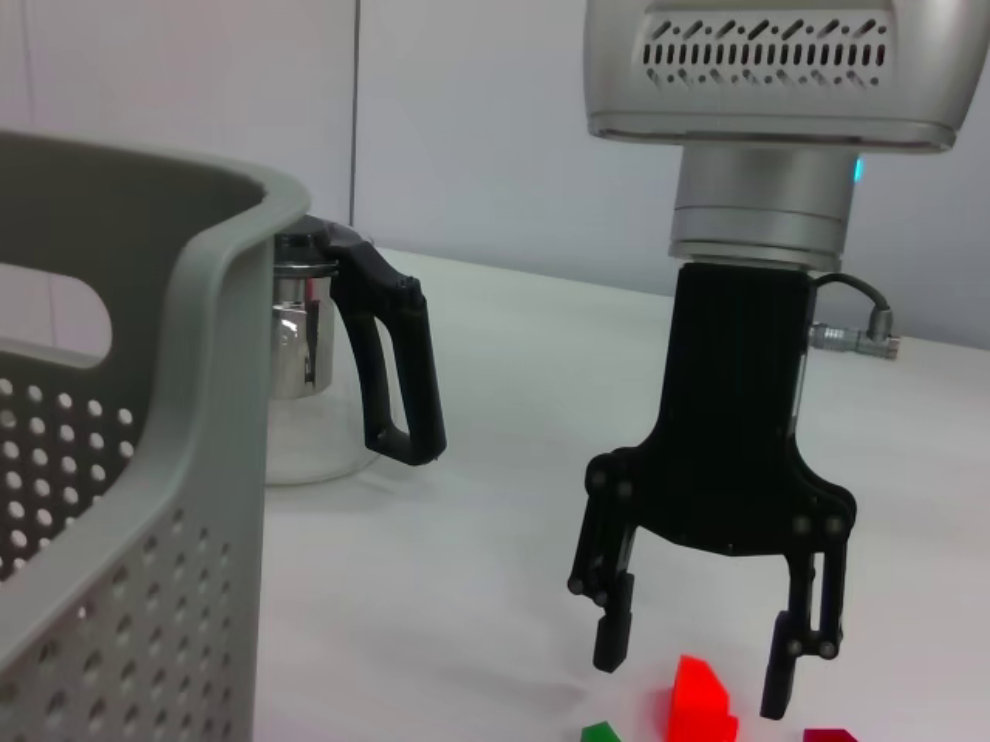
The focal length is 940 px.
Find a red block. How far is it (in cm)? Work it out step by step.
Position in the image: (699, 702)
Edge pixels: (672, 699), (729, 699)
Apparent span = 729 - 672 = 57 px
Actual span ≈ 2.0 cm
Distance = focal length * actual span / apparent span = 940 * 2.0 / 57 = 33.0 cm
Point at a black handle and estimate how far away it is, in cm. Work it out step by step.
Position in the image: (368, 292)
Edge pixels: (365, 241), (417, 464)
Apparent span = sqrt((417 - 365)^2 + (464 - 241)^2) = 229 px
Actual span ≈ 10.8 cm
Distance = focal length * actual span / apparent span = 940 * 10.8 / 229 = 44.3 cm
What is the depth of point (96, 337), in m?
0.561
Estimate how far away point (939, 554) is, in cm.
46.0
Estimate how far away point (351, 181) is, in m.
0.841
